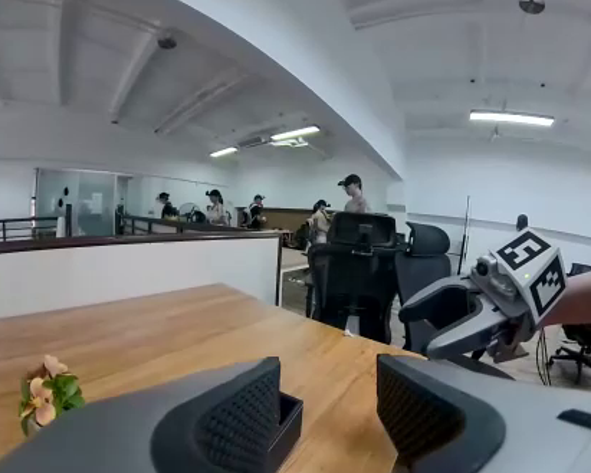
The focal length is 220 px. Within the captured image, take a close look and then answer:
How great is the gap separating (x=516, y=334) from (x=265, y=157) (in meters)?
6.535

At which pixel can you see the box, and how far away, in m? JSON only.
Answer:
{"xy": [288, 417], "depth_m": 0.241}

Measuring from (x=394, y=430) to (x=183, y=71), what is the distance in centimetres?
474.8

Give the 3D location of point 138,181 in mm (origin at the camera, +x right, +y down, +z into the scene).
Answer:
(-4141, -1454, 5145)

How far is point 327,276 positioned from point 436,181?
380.8 centimetres

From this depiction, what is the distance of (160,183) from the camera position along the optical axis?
5.555 meters

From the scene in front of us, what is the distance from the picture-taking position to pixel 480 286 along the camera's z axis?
20.4cm

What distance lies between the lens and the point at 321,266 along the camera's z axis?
3.572 feet

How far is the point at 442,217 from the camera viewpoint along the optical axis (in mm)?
3555

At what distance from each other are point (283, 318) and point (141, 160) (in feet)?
20.823

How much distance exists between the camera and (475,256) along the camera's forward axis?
317.3cm

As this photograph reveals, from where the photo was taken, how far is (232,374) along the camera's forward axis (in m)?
0.078

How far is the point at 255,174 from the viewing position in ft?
20.780

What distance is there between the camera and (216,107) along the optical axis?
4.376 m

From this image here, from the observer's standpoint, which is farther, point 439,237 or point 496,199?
point 496,199

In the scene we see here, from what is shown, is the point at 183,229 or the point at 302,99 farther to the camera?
the point at 183,229

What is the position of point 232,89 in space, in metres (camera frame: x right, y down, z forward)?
(-1.246, -2.753, 3.673)

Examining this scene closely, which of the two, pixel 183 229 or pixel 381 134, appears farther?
pixel 381 134
